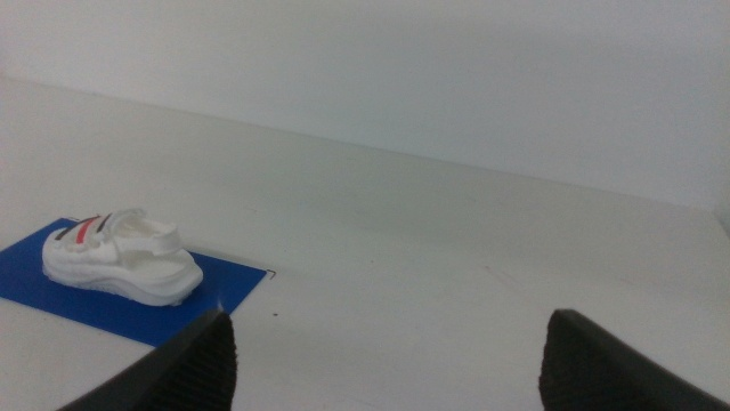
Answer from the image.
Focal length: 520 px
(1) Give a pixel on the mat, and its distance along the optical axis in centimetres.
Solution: 69,298, 36.6 cm
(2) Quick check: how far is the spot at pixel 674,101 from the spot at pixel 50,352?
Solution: 61.1 cm
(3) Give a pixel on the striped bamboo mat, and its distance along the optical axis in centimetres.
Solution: not in the image
